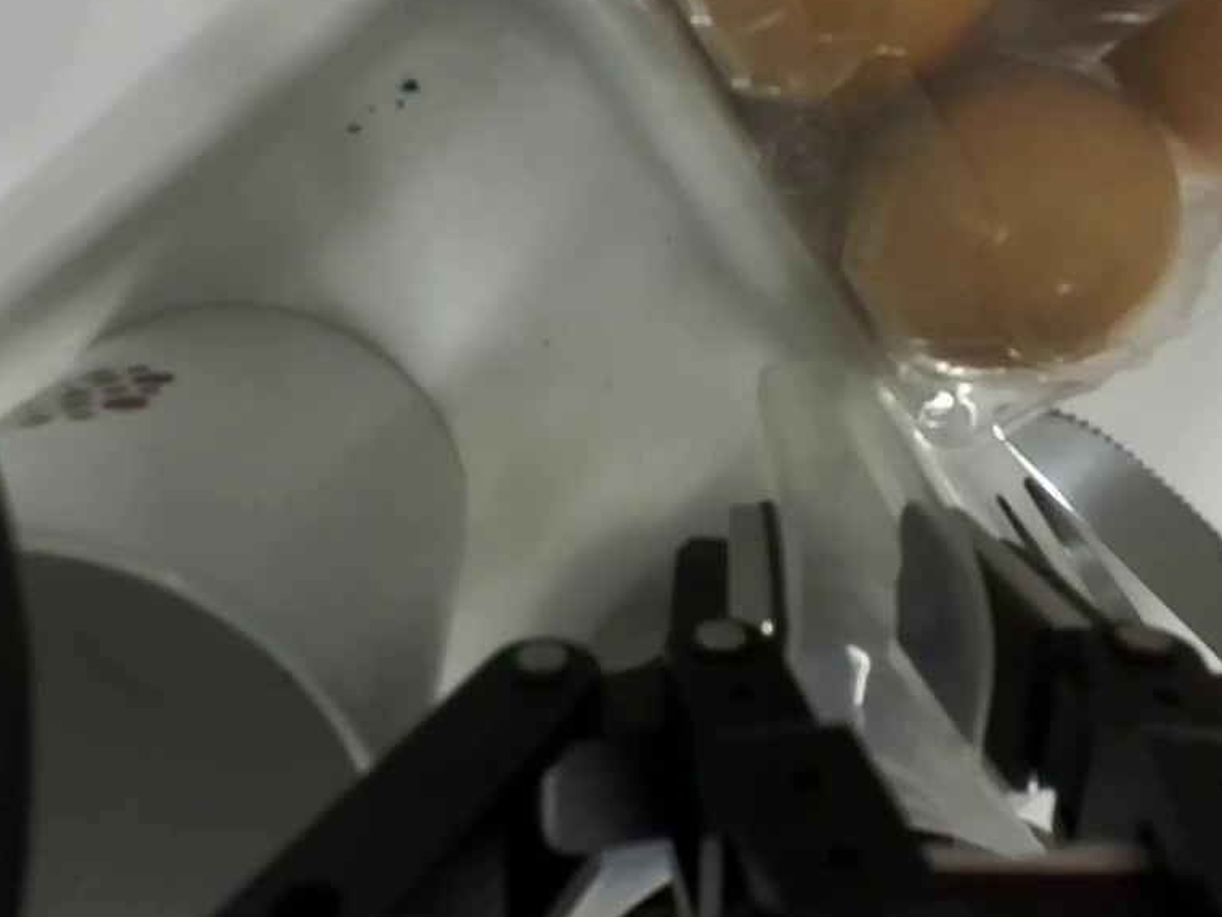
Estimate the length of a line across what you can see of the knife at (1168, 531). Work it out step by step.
Real size ≈ 1.6 cm
Edge pixels: (1129, 568), (1192, 509)
Apparent size = sqrt((1192 - 1129)^2 + (568 - 509)^2) = 86 px
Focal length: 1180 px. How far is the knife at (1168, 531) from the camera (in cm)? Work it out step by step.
Distance from the camera = focal length * real size / apparent size = 1180 * 1.6 / 86 = 22.0 cm
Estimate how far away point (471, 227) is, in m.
0.203
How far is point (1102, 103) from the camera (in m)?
0.150
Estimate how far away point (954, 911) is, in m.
0.082
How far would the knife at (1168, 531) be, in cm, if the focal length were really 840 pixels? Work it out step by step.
Distance from the camera = focal length * real size / apparent size = 840 * 1.6 / 86 = 15.6 cm
